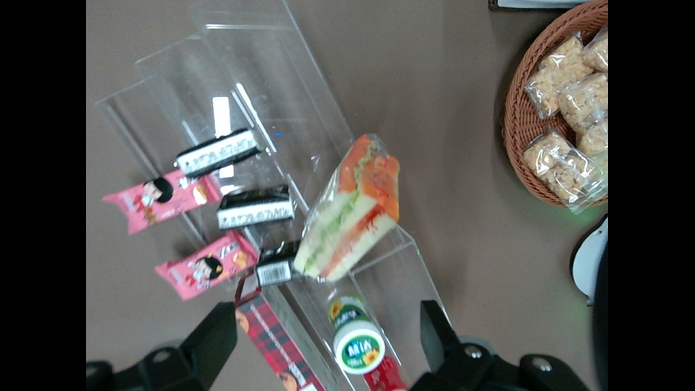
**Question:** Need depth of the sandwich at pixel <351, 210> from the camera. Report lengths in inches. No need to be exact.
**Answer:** 9 inches

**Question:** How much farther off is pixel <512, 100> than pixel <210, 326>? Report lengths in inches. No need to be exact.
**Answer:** 12 inches

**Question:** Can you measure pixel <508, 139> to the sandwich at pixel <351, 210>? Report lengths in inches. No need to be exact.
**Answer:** 13 inches

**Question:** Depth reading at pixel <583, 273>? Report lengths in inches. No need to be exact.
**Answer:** 22 inches

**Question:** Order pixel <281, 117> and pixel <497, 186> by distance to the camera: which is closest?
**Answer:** pixel <281, 117>

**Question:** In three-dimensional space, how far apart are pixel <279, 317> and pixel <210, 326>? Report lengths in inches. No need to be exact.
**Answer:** 11 inches

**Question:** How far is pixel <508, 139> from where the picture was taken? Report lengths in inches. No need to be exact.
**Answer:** 17 inches

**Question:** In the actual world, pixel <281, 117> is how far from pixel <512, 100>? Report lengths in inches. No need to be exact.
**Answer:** 12 inches

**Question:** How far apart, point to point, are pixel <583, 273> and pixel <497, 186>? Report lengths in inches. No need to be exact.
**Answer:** 9 inches

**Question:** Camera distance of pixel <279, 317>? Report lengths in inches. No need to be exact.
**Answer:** 15 inches

